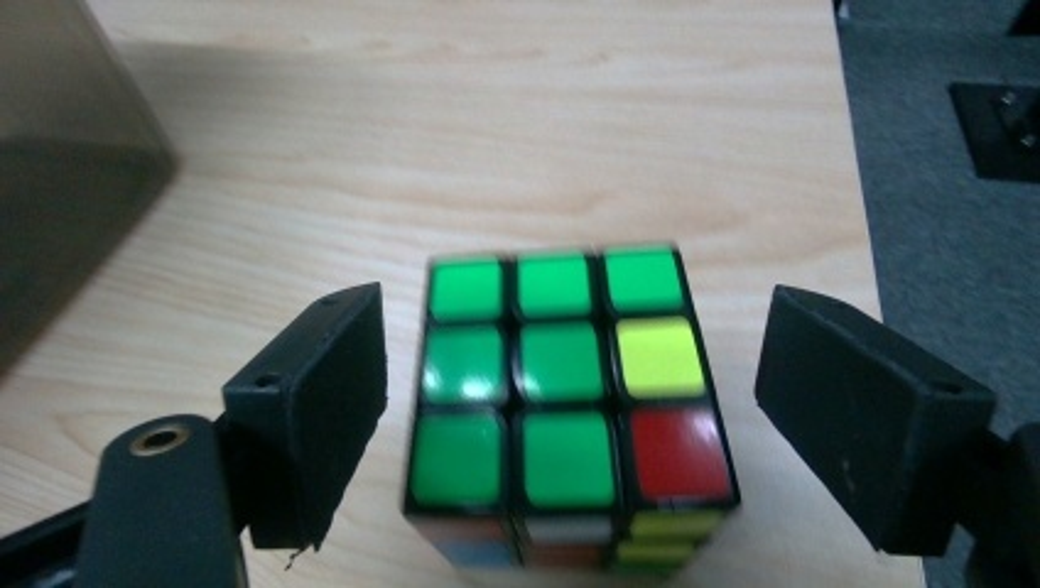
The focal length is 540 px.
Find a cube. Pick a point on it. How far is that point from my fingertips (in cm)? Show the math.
Where the fingertips would meet: at (561, 324), depth: about 11.2 cm
Cube: at (570, 393), depth: about 9.8 cm
Ahead = object depth - fingertip depth = 9.8 - 11.2 = -1.4 cm
Right of the fingertips: about 0.1 cm
Down from the fingertips: about 1.2 cm
Distance = sqrt(ahead^2 + right^2 + down^2) = sqrt((-1.4)^2 + 0.1^2 + 1.2^2) = 1.8 cm
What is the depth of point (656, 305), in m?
0.107
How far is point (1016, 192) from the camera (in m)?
1.009
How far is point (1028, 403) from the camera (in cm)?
77.2
